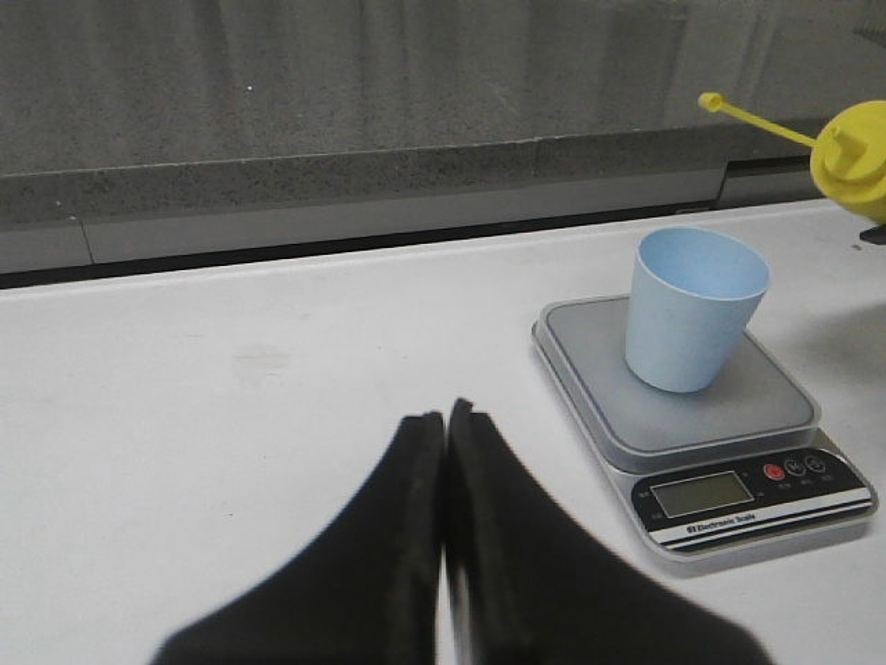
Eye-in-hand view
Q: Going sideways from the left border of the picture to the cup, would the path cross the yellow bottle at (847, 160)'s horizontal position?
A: No
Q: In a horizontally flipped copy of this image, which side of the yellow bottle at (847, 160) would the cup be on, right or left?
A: Right
